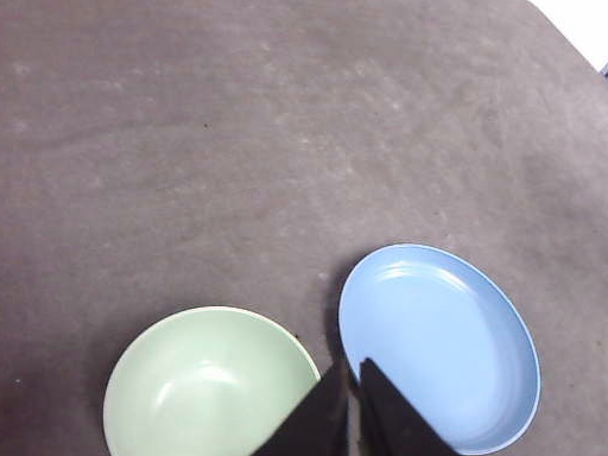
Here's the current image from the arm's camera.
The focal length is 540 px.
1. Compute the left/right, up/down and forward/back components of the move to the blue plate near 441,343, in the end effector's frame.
79 mm right, then 187 mm down, then 330 mm forward
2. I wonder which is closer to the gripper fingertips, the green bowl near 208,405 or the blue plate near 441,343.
green bowl
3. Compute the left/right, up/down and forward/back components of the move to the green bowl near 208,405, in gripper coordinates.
106 mm left, then 172 mm down, then 219 mm forward
